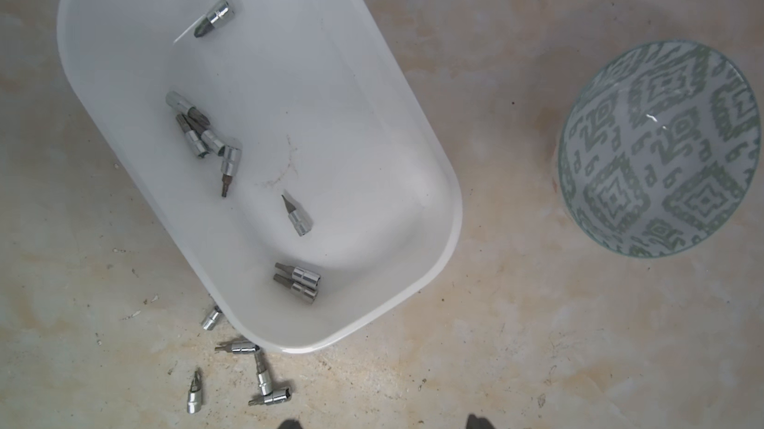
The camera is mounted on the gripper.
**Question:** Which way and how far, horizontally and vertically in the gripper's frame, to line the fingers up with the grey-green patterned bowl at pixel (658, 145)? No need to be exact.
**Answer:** Aligning the claw with the grey-green patterned bowl at pixel (658, 145) in the gripper frame takes 19 cm to the right and 5 cm up.

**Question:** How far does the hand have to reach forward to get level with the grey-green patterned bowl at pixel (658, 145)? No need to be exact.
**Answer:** About 17 cm.

